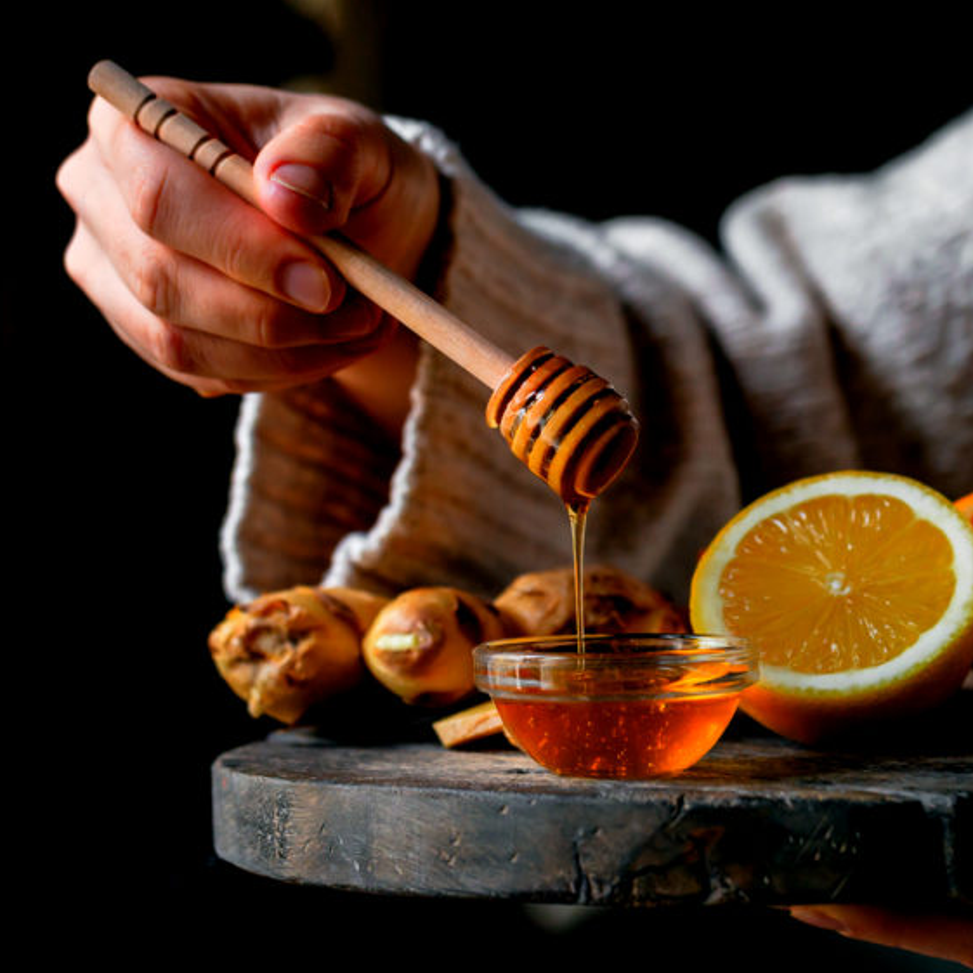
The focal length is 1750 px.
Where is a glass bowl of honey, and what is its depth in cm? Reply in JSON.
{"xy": [616, 698], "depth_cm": 39.3}
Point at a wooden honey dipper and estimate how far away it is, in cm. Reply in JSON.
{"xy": [521, 389], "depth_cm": 41.1}
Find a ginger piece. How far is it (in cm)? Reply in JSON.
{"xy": [599, 604], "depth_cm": 47.3}
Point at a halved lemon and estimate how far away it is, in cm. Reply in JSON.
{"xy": [847, 600], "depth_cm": 44.4}
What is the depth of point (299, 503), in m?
0.582
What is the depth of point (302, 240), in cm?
45.6
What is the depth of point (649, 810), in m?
0.367
